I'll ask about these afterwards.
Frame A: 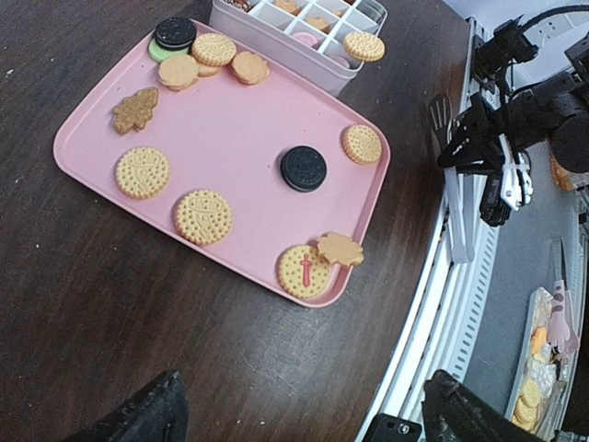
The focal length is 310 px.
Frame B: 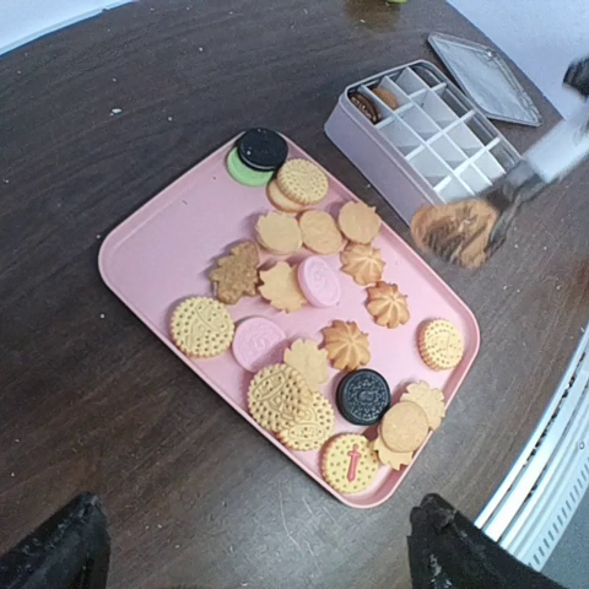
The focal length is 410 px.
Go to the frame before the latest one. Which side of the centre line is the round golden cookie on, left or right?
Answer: left
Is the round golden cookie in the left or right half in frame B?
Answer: left
